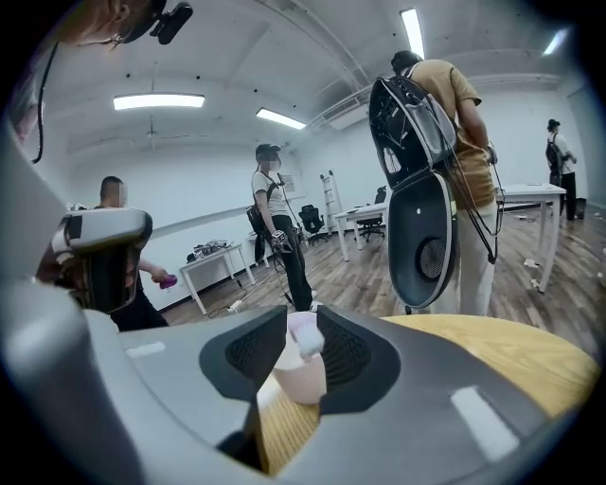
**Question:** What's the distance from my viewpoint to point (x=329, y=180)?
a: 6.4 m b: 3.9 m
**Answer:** b

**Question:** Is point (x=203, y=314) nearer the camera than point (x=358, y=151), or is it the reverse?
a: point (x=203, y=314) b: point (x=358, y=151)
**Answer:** a

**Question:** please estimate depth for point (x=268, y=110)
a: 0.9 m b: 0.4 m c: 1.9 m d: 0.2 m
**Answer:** c

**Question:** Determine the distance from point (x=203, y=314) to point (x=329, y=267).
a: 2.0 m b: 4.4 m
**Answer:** a

